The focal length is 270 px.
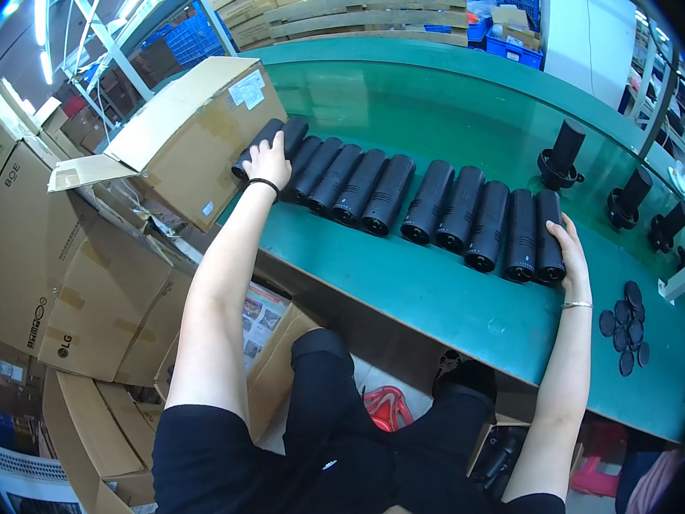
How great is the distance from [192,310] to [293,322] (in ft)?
1.994

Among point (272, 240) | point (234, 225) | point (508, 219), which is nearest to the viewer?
point (234, 225)

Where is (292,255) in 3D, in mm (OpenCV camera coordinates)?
(-95, -2, 494)

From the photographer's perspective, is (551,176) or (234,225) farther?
(551,176)

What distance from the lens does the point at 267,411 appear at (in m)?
0.775

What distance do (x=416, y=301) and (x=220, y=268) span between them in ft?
0.960

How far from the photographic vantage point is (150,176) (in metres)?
0.391

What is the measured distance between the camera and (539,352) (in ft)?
1.027

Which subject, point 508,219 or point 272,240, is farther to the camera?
point 272,240

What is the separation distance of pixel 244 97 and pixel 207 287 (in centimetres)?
45.5

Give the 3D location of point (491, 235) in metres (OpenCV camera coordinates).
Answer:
(0.232, -0.034, 0.364)

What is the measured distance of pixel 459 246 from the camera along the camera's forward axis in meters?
0.406

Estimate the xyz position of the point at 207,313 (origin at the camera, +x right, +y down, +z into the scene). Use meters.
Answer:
(-0.152, 0.064, 0.265)

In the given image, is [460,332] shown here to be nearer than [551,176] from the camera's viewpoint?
Yes

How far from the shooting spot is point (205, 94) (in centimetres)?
43.0

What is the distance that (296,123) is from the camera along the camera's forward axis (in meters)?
0.534

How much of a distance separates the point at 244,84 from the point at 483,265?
0.604m

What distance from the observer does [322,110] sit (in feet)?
6.061

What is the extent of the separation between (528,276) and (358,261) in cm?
29.3

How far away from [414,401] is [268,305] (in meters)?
0.703

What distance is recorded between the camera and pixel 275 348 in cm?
79.8

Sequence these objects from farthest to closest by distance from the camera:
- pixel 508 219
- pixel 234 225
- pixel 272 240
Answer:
1. pixel 272 240
2. pixel 508 219
3. pixel 234 225

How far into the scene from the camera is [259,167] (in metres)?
0.422
